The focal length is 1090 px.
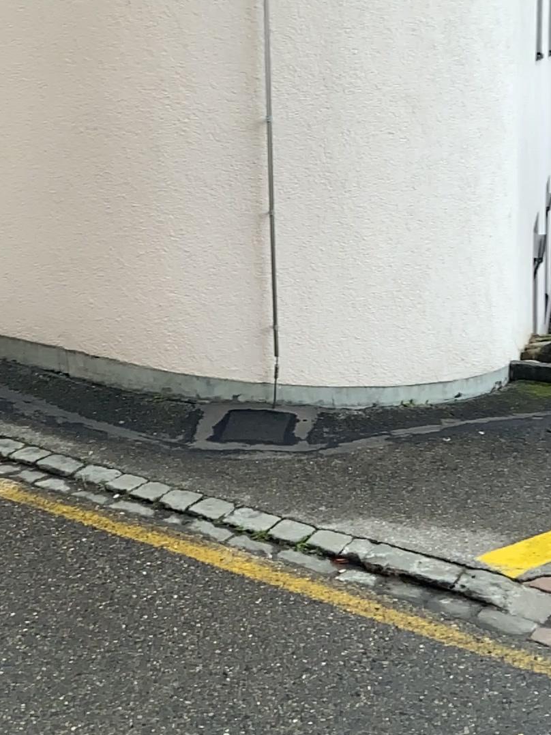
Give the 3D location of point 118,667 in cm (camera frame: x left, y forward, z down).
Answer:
(41, 294, 78)

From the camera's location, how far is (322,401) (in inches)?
197

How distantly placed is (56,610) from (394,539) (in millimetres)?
1147

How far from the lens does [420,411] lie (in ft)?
16.4

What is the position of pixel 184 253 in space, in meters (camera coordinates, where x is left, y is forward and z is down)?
(0.40, 4.79, -0.51)

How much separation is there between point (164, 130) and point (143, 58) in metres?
0.32

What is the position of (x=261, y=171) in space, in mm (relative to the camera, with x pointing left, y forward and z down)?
(60, 4644, -847)

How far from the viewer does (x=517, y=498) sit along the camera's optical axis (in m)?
4.03

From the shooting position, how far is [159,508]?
395cm

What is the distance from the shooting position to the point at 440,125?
4.88 m

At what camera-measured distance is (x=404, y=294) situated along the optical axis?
16.3 ft

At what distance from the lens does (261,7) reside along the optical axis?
14.6ft

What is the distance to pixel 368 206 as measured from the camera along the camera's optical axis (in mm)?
4791

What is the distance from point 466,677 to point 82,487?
5.75 feet

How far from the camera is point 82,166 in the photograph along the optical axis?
4.85m
